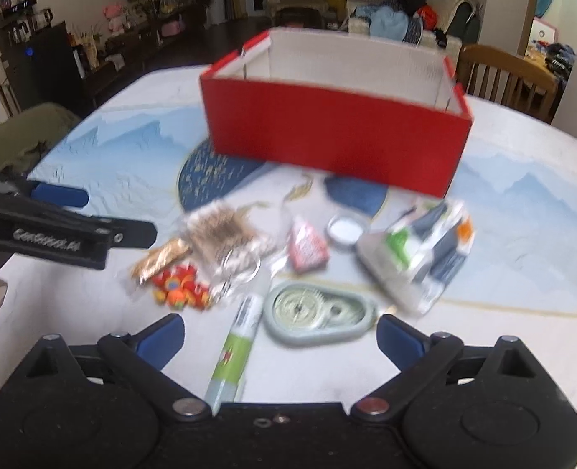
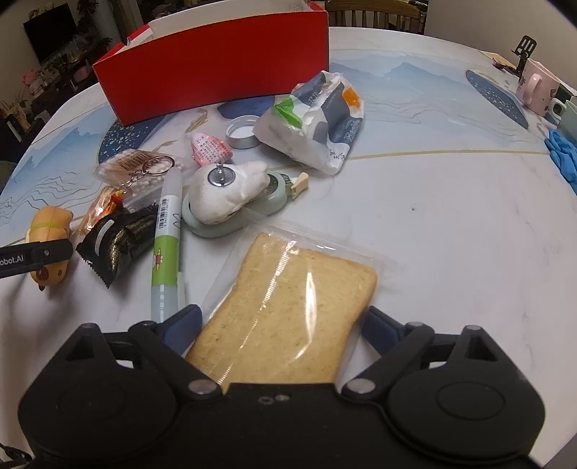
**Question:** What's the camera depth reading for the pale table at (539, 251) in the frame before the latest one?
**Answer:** 26.9 cm

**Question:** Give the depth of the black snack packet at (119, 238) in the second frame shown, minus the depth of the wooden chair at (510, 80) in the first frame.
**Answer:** -66.9 cm

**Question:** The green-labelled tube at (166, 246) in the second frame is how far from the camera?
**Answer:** 17.0 cm

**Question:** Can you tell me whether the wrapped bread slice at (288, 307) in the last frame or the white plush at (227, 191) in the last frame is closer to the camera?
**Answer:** the wrapped bread slice

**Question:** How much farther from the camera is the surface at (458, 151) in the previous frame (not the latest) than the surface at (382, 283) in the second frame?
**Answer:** 9.6 cm

